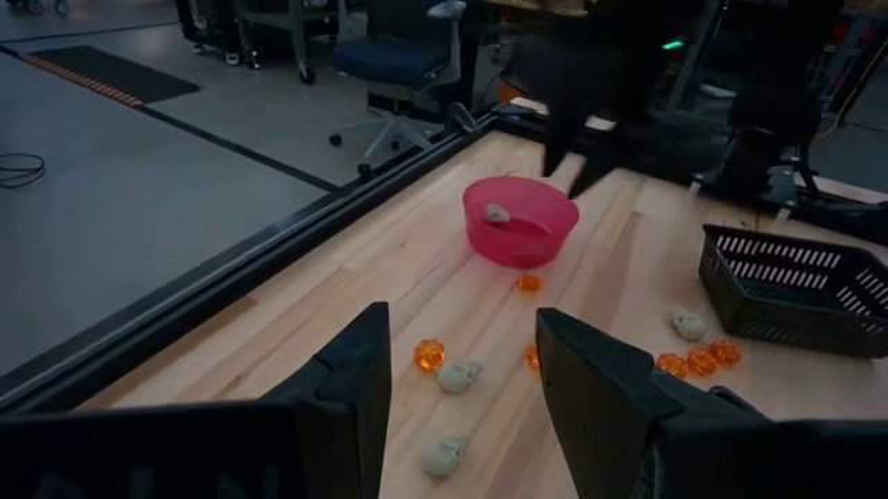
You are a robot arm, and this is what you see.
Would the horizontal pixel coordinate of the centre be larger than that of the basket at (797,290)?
No.
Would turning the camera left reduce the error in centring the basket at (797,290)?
No.
